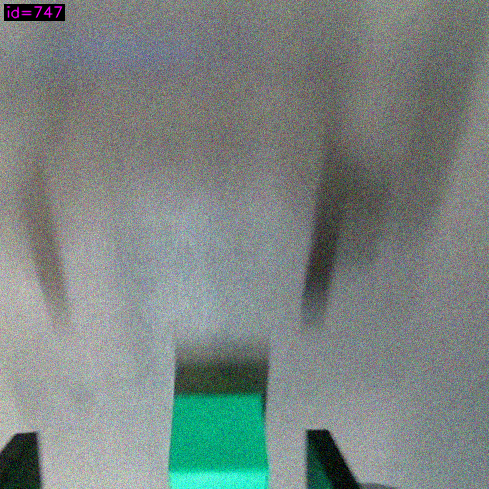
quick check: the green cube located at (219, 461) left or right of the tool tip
right
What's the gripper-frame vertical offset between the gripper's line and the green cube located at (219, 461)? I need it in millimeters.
down: 10 mm
